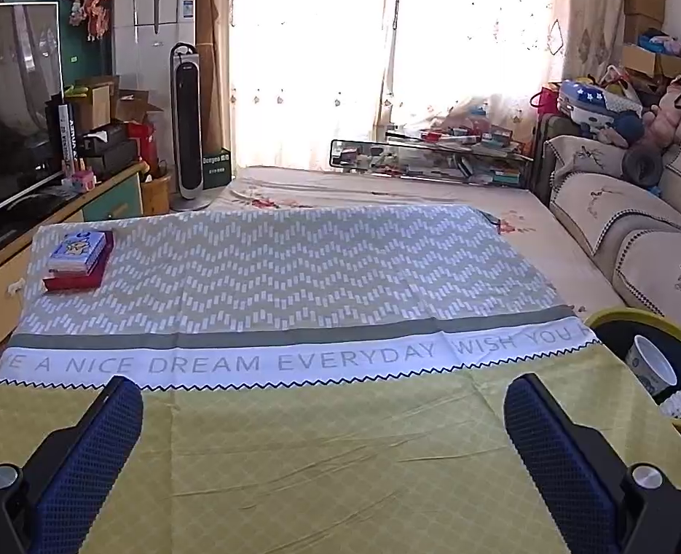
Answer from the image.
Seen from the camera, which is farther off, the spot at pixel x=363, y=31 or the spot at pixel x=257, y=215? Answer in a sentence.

Of the spot at pixel x=363, y=31 and the spot at pixel x=257, y=215, the one farther from the camera is the spot at pixel x=363, y=31.

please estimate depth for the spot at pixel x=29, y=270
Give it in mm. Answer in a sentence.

From the lens, the spot at pixel x=29, y=270 is about 459 mm away.

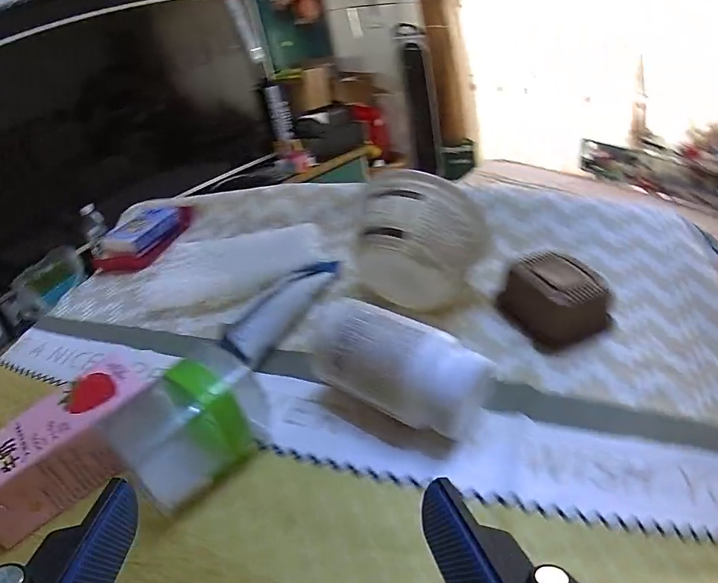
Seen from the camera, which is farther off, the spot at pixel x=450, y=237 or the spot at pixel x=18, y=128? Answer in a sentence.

Of the spot at pixel x=450, y=237 and the spot at pixel x=18, y=128, the one farther from the camera is the spot at pixel x=18, y=128.

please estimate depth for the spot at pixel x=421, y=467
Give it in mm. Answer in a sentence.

From the lens, the spot at pixel x=421, y=467 is about 194 mm away.

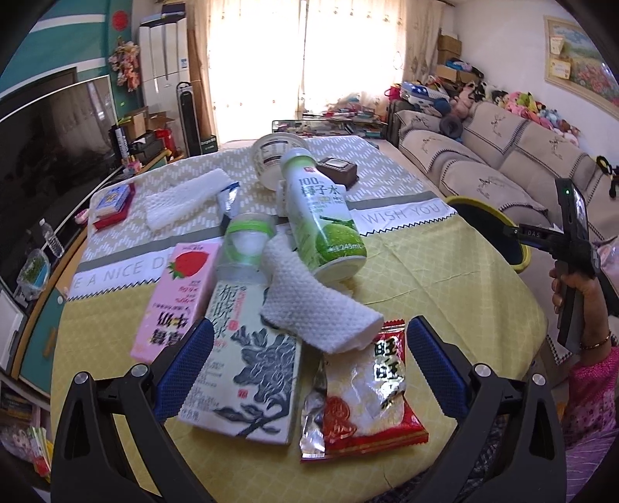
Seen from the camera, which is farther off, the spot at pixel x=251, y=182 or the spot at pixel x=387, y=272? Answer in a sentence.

Of the spot at pixel x=251, y=182 and the spot at pixel x=387, y=272, the one farther from the camera is the spot at pixel x=251, y=182.

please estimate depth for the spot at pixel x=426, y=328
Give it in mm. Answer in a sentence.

From the lens, the spot at pixel x=426, y=328 is about 90 mm away.

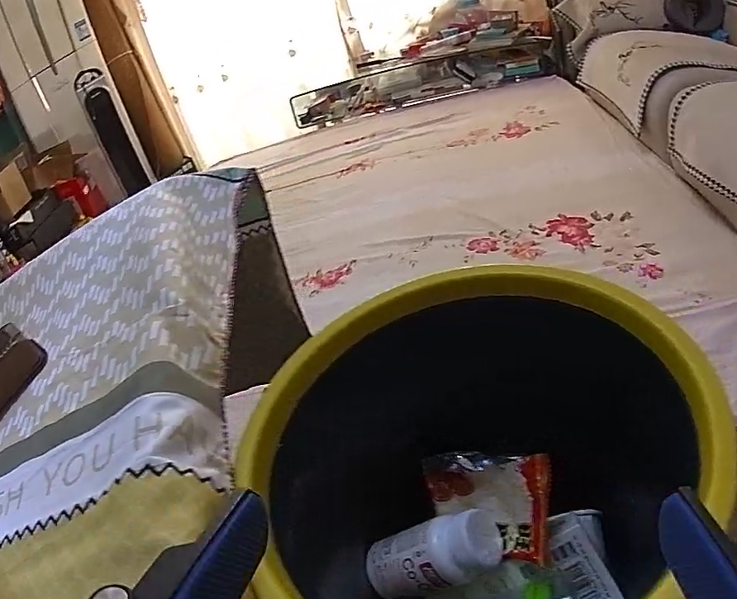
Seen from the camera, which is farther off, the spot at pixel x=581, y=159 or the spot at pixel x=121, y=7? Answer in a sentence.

Of the spot at pixel x=581, y=159 and the spot at pixel x=121, y=7, the one farther from the camera is the spot at pixel x=121, y=7.

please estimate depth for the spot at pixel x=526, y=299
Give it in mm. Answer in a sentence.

From the lens, the spot at pixel x=526, y=299 is about 279 mm away.

